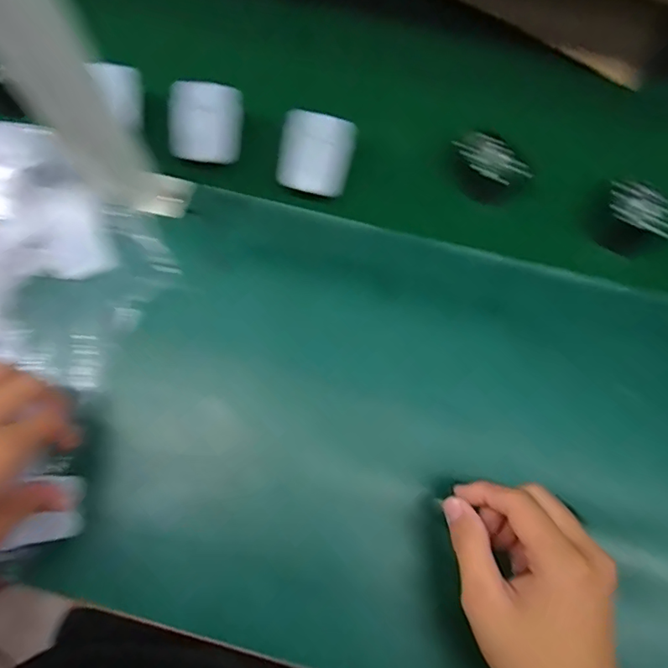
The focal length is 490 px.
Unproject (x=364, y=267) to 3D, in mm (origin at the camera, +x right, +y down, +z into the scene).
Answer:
(28, -61, 448)

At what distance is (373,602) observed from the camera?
39.9 cm

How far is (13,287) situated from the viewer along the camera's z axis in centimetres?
40.1

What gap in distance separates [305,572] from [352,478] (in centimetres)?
8.7

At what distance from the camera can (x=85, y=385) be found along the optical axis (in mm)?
392

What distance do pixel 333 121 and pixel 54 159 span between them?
0.233m

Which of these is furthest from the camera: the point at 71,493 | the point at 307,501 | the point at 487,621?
the point at 307,501

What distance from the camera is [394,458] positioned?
0.445 metres

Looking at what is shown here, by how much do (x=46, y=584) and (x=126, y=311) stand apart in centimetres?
20.9

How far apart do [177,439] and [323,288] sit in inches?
7.25

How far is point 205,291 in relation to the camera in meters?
0.421

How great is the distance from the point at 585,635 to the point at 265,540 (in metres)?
0.256

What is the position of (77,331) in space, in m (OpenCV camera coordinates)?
(-0.211, -0.002, 0.403)

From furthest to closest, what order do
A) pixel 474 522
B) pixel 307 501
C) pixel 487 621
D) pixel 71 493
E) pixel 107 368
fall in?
pixel 307 501
pixel 107 368
pixel 71 493
pixel 474 522
pixel 487 621

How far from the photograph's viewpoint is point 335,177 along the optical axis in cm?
43.2

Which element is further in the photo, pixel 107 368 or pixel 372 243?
pixel 372 243

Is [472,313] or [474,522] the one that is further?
[472,313]

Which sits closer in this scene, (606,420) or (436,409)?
(606,420)

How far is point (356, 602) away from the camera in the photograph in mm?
401

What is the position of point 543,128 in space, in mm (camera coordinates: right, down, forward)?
(249, -244, 583)

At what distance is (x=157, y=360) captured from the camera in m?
0.413

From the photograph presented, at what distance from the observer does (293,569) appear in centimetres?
41.8

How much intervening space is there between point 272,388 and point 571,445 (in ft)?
0.847
